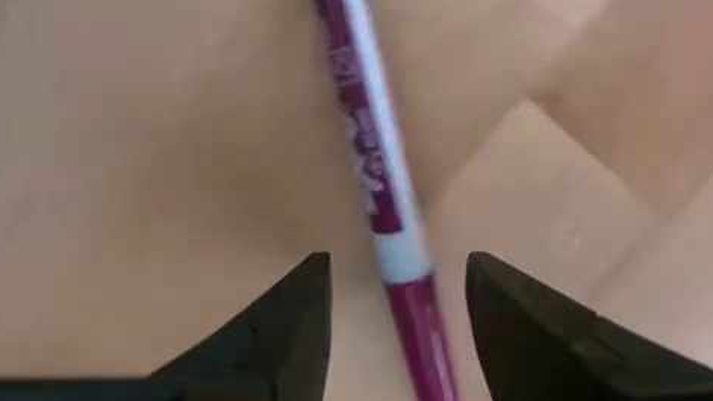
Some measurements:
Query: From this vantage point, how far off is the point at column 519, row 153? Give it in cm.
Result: 11.4 cm
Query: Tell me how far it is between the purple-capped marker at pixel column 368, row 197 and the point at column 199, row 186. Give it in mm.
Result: 38 mm
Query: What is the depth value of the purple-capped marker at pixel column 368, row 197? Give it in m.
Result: 0.108 m
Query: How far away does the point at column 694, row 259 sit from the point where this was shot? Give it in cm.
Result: 12.6 cm
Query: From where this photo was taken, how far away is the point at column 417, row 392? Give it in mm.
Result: 123 mm
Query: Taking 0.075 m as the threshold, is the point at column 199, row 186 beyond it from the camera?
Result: yes
